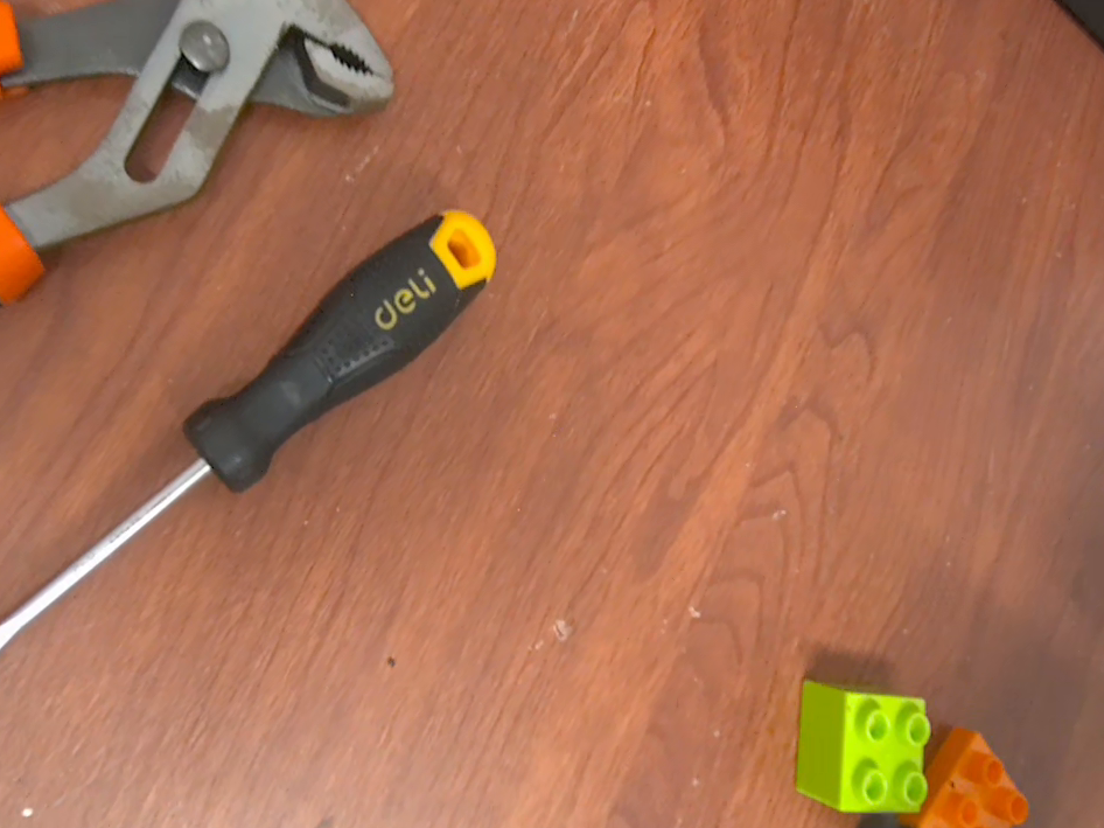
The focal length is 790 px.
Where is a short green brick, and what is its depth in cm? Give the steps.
Position in the image: (861, 737)
Endpoints: (799, 744), (923, 754)
Apparent size = sqrt((923 - 799)^2 + (754 - 744)^2) = 124 px
Real size: about 3.7 cm
Depth = focal length * real size / apparent size = 790 * 3.7 / 124 = 23.6 cm
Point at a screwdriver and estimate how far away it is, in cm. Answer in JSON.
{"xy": [395, 305], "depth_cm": 19.4}
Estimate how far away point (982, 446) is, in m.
0.29
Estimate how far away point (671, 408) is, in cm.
25.0
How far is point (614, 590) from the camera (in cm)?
23.6
